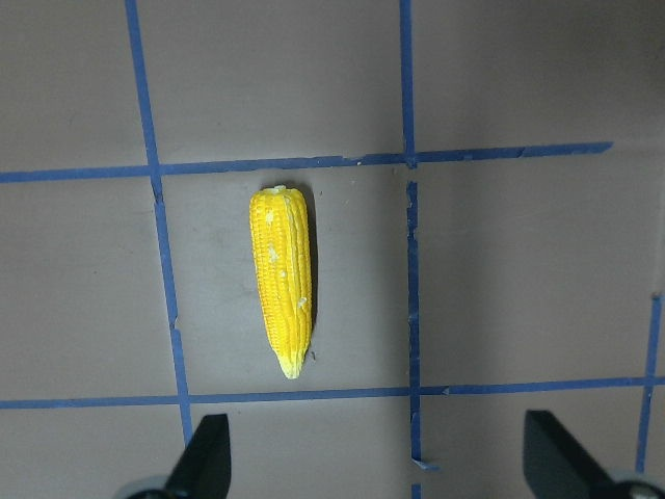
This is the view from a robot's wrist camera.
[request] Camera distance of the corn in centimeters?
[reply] 41.1
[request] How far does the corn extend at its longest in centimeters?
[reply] 18.1
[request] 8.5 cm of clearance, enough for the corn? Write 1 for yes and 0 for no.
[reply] 1
